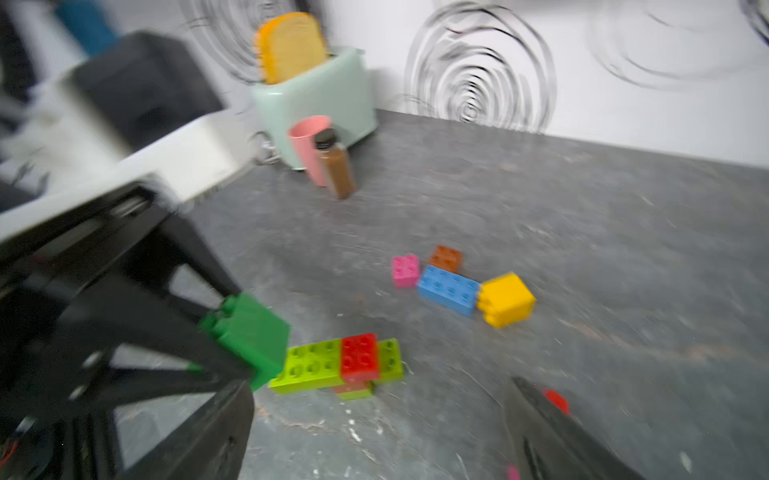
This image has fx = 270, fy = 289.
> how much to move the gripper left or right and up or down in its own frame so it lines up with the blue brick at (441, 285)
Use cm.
right by 7.0 cm; down by 8.9 cm
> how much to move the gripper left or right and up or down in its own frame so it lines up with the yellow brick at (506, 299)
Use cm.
right by 12.5 cm; down by 7.9 cm
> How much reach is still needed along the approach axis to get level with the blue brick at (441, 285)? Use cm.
~18.4 cm
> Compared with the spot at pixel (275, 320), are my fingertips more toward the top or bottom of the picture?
bottom
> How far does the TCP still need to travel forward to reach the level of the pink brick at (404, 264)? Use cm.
~22.5 cm
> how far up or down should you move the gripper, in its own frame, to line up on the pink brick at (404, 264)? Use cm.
down by 8.9 cm
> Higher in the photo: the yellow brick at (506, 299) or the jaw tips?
the yellow brick at (506, 299)
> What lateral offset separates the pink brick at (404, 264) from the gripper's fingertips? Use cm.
right by 3.2 cm
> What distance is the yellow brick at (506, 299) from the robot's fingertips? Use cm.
~21.0 cm
